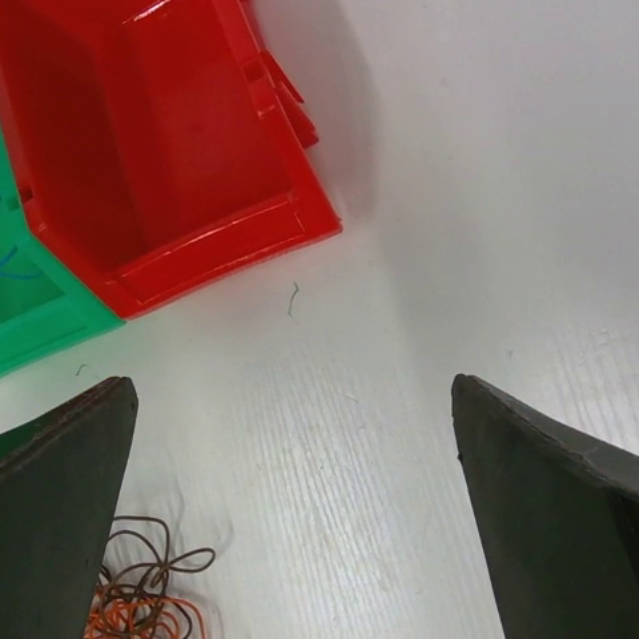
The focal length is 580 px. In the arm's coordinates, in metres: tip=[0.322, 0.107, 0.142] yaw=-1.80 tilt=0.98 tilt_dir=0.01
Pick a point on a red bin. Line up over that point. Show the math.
Red bin: at (159, 129)
Spot straight below the gripper: (386, 370)
Gap right in the picture ≈ -0.123 m
Gap up in the picture ≈ 0.131 m
Picture right, in the arm's axes = (cos(yaw), sin(yaw)) = (cos(-1.80), sin(-1.80)) = (-0.227, -0.974)
Picture up, in the arm's axes = (-sin(yaw), cos(yaw)) = (0.974, -0.227)
Move = gap right * picture right + gap up * picture up = -0.123 * (-0.227, -0.974) + 0.131 * (0.974, -0.227) = (0.156, 0.090) m
Target = tip + move = (0.322, 0.107) + (0.156, 0.090) = (0.478, 0.197) m
Distance to move = sqrt(0.156^2 + 0.090^2) = 0.180 m
Lined up before the move (within 0.02 m)? 0.180 >= 0.02, so no
